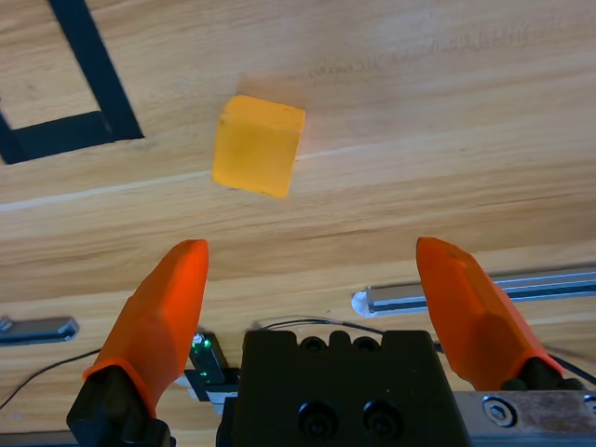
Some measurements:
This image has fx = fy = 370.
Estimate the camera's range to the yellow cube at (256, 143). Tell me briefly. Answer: The yellow cube at (256, 143) lies at roughly 17.7 cm from the camera.
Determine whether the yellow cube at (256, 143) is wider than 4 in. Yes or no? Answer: no
